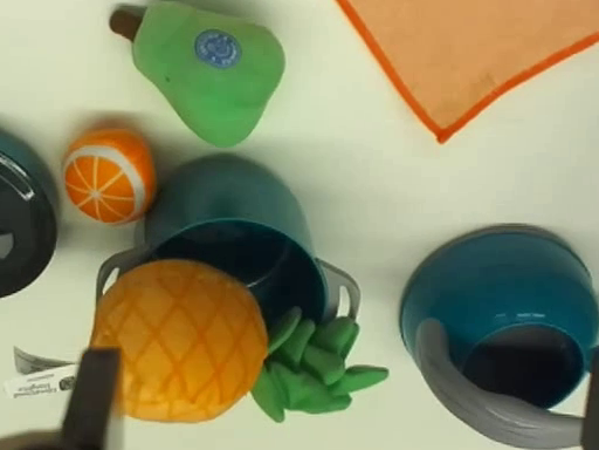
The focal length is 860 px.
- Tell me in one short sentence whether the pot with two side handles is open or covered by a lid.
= The pot is open, with no lid on it.
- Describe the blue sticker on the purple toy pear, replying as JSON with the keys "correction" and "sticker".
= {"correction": "The toy pear is green, not purple.", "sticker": "a round blue sticker with lighter markings"}
- In this picture, how far from the camera is the pineapple @ [178, 340], in m?
= 0.407
- Let me know the depth of the spot at pixel [341, 87]. In m, please.
= 0.509
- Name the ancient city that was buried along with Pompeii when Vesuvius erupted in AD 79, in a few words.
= Herculaneum
- Which has the larger distance to the camera, the spot at pixel [76, 236] or the spot at pixel [153, 16]?
= spot at pixel [76, 236]
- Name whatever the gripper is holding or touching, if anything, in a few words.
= Possibly the plush pineapple
- I want the depth gap: how far behind the spot at pixel [183, 395] is the spot at pixel [427, 73], in m?
= 0.094
